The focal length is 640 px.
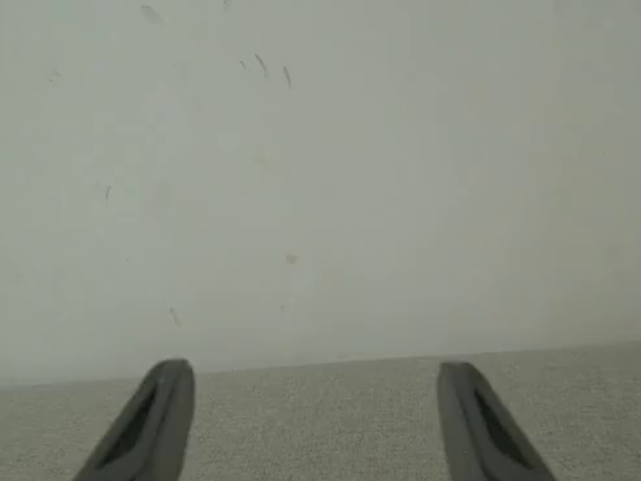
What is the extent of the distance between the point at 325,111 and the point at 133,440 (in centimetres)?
44.8

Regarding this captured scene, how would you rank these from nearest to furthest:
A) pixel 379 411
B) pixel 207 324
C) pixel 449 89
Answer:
pixel 379 411, pixel 449 89, pixel 207 324

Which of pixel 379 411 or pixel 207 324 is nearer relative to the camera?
pixel 379 411

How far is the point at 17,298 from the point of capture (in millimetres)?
620

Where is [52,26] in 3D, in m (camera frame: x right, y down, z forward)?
(-0.213, -0.169, 0.523)

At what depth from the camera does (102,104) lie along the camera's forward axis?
54.0 cm

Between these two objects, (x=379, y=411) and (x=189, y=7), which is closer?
(x=379, y=411)

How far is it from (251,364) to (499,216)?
26.4 cm

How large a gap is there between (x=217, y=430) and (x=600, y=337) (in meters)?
0.35

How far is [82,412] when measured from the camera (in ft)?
1.39

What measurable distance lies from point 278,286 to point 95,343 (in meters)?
0.20

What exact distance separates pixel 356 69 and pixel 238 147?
114 millimetres

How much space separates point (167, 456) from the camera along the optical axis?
8.8cm

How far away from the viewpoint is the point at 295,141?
52.8 centimetres

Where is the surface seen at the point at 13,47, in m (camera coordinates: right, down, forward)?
(-0.249, -0.156, 0.532)

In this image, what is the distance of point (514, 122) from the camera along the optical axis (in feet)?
1.64

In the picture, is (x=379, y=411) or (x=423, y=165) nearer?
(x=379, y=411)

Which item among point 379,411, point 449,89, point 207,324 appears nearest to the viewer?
point 379,411

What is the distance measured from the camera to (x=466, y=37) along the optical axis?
0.48 m

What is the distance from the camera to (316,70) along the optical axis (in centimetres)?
50.8

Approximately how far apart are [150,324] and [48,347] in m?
0.12

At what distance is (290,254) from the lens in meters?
0.56

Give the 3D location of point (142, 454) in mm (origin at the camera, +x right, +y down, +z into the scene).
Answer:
(-24, 29, 84)
